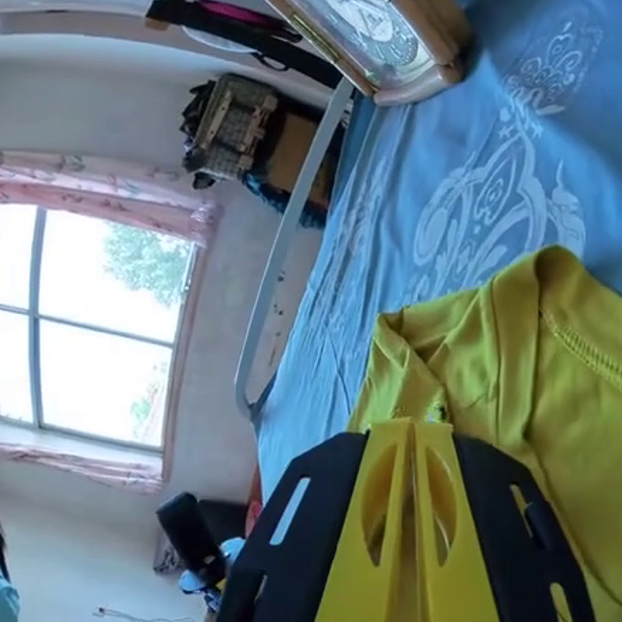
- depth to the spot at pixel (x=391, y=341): 0.45 m
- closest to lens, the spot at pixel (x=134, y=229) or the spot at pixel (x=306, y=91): the spot at pixel (x=306, y=91)
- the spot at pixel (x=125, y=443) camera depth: 4.56 m
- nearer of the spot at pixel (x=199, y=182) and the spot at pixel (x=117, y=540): the spot at pixel (x=199, y=182)
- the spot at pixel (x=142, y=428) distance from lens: 4.59 m
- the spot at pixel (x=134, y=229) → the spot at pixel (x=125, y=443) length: 2.48 m
